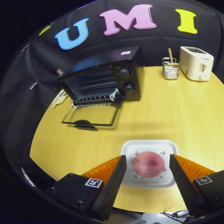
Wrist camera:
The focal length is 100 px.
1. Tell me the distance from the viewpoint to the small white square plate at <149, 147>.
25.5 cm
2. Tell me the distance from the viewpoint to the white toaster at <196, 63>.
27.4 cm
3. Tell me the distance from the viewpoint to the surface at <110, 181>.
7.9 cm
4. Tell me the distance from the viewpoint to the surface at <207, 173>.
4.7 cm
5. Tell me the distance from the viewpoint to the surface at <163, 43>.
48.3 cm
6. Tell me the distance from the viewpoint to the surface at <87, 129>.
39.2 cm
